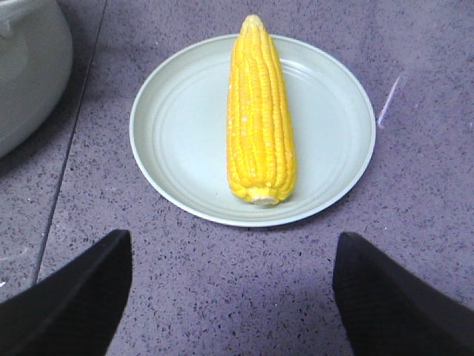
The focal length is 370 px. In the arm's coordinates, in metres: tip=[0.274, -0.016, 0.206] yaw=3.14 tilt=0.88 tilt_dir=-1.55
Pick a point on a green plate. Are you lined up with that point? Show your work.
Green plate: at (178, 142)
Spot straight below the gripper: (237, 315)
Offset right in the picture ≈ -0.049 m
Offset up in the picture ≈ 0.134 m
Picture right, in the arm's axes = (cos(yaw), sin(yaw)) = (cos(3.14), sin(3.14)) = (-1.000, 0.002)
Picture up, in the arm's axes = (-sin(yaw), cos(yaw)) = (-0.002, -1.000)
Move = offset right × picture right + offset up × picture up = -0.049 × (-1.000, 0.002) + 0.134 × (-0.002, -1.000) = (0.049, -0.134) m
Target = tip + move = (0.274, -0.016) + (0.049, -0.134) = (0.323, -0.150) m
Distance to move = √(0.049² + (-0.134)²) = 0.143 m
Lined up (within 0.02 m)? 0.143 ≥ 0.02, so no
